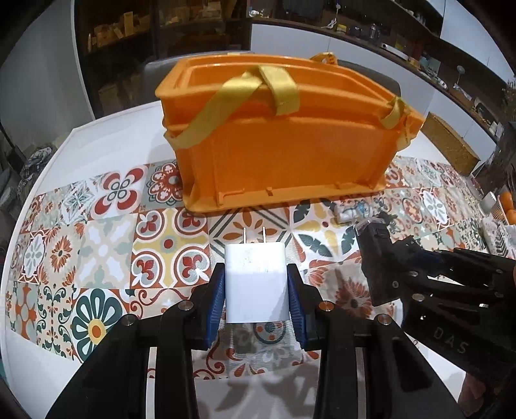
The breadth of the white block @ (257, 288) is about 3.4 cm.
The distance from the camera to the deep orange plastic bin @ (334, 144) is 18.1 cm.
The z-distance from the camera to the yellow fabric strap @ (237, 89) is 11.1 cm.
